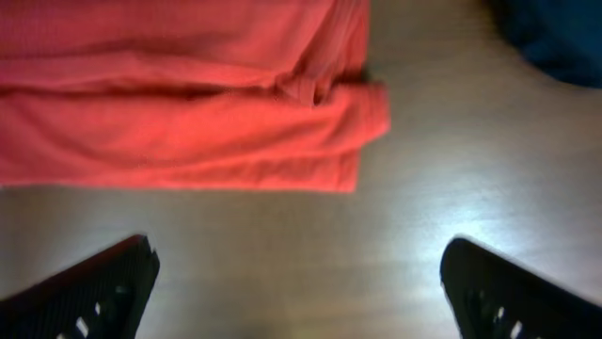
The gripper is lined up with the navy garment at (552, 27) once it moves 16.2cm right and 7.3cm up.
The forward offset of the navy garment at (552, 27) from the gripper's fingertips along the gripper's axis is 14.3cm.
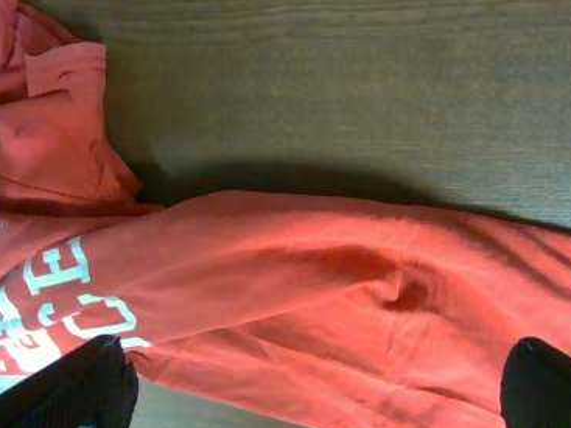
The forward offset of the T-shirt at (329, 312) from the gripper's fingertips along the gripper's axis is 21.0cm.
